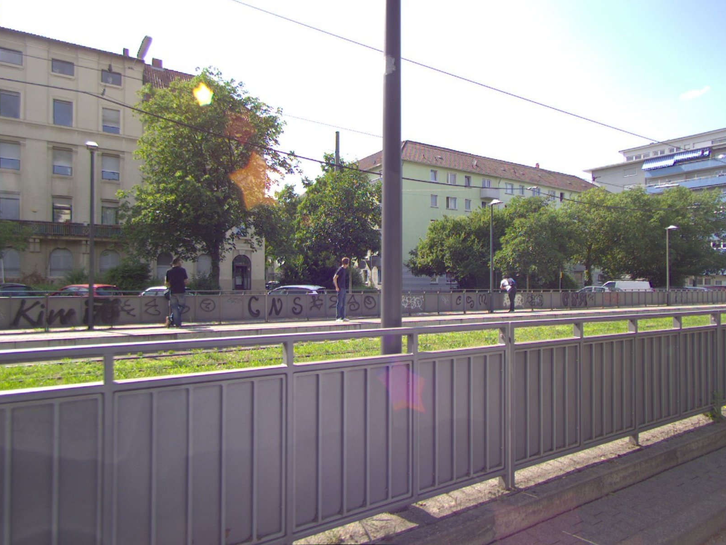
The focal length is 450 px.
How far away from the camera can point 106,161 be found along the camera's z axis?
33.6 meters

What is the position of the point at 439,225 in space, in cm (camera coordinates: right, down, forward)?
(675, -402, 3988)

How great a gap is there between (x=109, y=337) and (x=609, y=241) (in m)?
45.9

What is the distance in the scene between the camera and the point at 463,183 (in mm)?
54370

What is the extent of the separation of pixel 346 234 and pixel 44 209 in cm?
2272

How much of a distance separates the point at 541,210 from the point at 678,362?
37.9m

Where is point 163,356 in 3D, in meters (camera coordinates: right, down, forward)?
(-3.87, 1.56, 8.49)

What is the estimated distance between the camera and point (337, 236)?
24414 mm

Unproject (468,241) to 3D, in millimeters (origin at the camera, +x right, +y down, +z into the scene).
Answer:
(8885, -2513, 38279)

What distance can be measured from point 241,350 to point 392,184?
7798 millimetres

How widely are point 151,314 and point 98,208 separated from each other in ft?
85.6

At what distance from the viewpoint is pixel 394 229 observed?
247 cm

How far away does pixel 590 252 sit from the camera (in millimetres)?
45719

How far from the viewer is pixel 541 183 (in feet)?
205

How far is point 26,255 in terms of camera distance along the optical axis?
99.9 feet

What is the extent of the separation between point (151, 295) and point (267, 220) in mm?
12234

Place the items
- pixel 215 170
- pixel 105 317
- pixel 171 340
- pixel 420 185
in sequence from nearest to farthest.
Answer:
pixel 171 340 → pixel 105 317 → pixel 215 170 → pixel 420 185

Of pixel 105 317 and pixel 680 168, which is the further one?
pixel 680 168

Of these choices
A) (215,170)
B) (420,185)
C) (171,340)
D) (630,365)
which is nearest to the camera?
(630,365)

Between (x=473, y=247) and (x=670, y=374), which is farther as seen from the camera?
(x=473, y=247)

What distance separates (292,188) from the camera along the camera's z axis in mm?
61504

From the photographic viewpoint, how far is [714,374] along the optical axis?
421 centimetres

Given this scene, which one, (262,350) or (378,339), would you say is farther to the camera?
(378,339)
